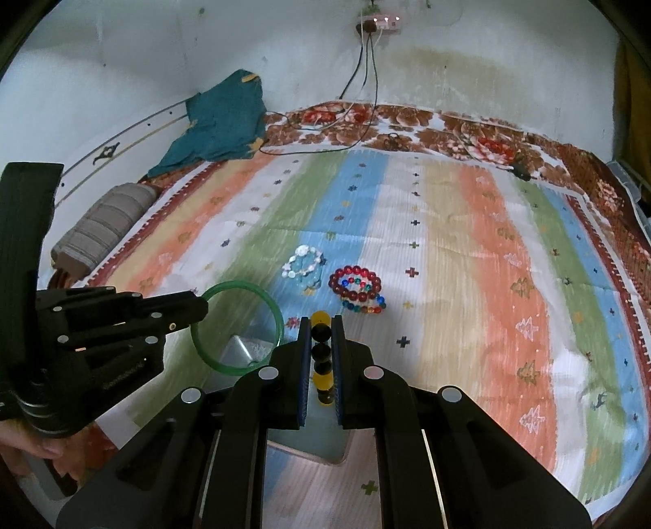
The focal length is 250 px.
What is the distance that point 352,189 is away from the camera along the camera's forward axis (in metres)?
0.544

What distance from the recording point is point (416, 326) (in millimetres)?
297

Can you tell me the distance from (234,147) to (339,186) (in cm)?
49.7

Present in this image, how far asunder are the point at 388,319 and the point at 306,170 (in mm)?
473

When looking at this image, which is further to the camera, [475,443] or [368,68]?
[368,68]

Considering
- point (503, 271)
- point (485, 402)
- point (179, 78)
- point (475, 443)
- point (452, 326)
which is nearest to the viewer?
point (475, 443)

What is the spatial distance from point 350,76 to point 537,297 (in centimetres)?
98.9

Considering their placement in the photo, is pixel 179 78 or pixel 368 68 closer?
pixel 368 68

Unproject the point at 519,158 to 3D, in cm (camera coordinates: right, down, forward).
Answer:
(65.8, -36.5, 59.7)

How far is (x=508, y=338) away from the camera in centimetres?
26.2

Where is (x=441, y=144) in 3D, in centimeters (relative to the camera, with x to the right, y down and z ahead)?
(38.0, -39.6, 68.6)

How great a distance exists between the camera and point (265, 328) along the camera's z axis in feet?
1.048

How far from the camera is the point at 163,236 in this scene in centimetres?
50.2

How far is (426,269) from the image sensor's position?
0.356m

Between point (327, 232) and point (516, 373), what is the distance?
1.240ft

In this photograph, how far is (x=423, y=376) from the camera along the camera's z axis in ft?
0.821

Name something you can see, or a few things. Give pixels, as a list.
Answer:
- bangle (279, 322)

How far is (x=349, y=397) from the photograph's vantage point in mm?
72
